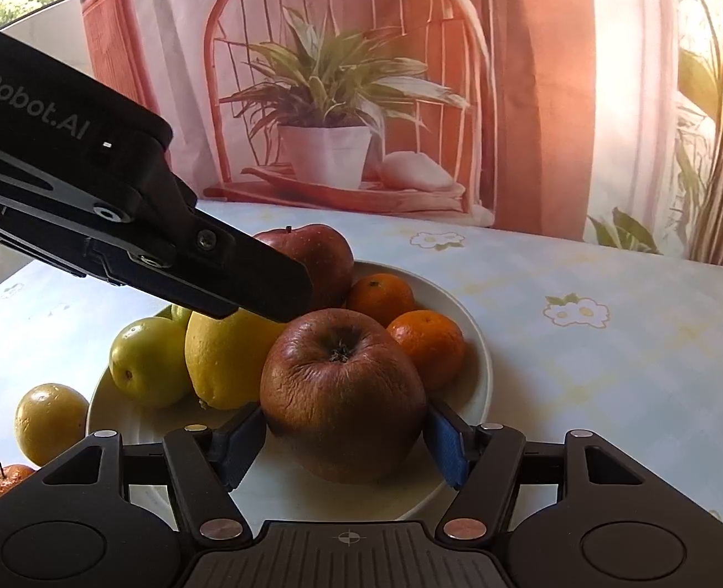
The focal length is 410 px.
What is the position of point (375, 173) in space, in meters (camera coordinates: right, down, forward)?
(0.018, -0.151, 0.505)

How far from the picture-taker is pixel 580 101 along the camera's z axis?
35.7 centimetres

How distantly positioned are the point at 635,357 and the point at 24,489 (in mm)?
270

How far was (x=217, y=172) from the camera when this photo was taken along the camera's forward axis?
2.094 ft

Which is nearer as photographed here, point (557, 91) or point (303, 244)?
point (303, 244)

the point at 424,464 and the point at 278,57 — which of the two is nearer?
the point at 424,464

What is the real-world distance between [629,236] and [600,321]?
0.829ft

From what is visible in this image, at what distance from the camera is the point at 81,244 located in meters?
0.14

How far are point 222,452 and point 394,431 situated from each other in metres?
0.05

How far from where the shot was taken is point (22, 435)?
14.7 cm

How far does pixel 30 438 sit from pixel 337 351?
0.544 feet

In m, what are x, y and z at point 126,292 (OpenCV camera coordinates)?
(-0.209, -0.003, 0.327)

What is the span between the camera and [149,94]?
0.60m

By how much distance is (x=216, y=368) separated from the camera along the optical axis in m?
0.17

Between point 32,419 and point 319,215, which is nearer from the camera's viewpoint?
point 32,419

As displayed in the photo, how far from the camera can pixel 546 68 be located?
0.35 meters

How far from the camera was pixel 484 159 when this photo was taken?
0.44 m

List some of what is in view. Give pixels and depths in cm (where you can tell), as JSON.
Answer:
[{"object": "red apple", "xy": [325, 256], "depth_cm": 21.9}, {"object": "green apple", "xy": [148, 362], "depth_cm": 18.2}, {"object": "white plate", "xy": [474, 367], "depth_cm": 17.9}, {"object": "small orange-red fruit", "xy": [9, 481]}, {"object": "flowered tablecloth", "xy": [613, 367], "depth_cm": 19.9}, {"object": "wrinkled brown-red apple", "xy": [344, 395], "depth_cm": 11.5}]
